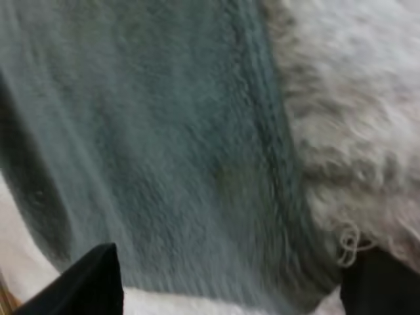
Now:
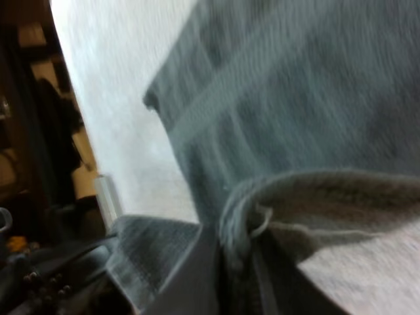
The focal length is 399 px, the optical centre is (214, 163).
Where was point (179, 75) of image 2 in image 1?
out of view
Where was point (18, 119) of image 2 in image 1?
out of view
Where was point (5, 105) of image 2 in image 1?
out of view
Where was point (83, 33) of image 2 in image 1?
out of view
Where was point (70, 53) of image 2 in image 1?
out of view
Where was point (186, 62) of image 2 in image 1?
out of view
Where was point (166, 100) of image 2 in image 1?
out of view
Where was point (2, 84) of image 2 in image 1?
out of view
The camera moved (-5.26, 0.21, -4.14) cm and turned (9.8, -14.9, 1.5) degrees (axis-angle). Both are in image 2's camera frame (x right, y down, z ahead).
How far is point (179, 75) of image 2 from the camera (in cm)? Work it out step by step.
Same point in image 1: out of view, so can't triangulate
Estimated depth ≈ 31.6 cm
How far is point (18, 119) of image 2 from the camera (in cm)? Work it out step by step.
Same point in image 1: out of view, so can't triangulate
Estimated depth ≈ 122.9 cm
